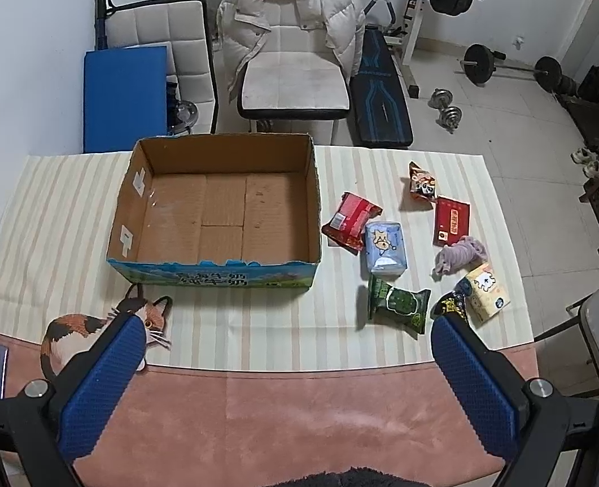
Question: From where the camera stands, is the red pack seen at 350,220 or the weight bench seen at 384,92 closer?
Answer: The red pack.

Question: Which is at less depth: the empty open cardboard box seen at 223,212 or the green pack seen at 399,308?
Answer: The green pack.

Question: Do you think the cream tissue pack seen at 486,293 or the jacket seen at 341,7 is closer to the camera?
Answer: The cream tissue pack.

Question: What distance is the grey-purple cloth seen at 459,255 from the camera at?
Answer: ~597mm.

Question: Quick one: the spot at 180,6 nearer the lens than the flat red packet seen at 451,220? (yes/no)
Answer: No.

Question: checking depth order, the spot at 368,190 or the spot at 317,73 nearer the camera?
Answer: The spot at 368,190.

